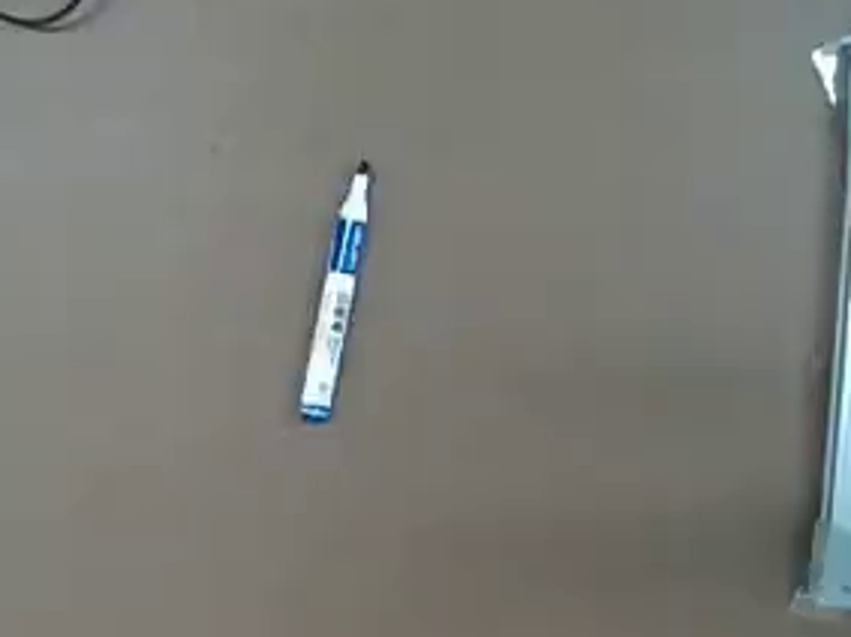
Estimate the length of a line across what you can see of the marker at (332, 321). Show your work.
Actual size ≈ 13.6 cm
Endpoints: (313, 422), (363, 162)
Size in pixels = √((363 - 313)² + (422 - 162)²) = 265 px
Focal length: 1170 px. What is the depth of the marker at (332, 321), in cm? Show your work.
Distance from the camera = focal length × actual size / size in pixels = 1170 × 13.6 / 265 = 60.0 cm
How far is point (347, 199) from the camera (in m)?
0.599
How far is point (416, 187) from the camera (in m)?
0.605
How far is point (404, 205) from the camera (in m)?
0.607
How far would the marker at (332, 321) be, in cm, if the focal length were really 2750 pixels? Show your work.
Distance from the camera = focal length × actual size / size in pixels = 2750 × 13.6 / 265 = 141.1 cm
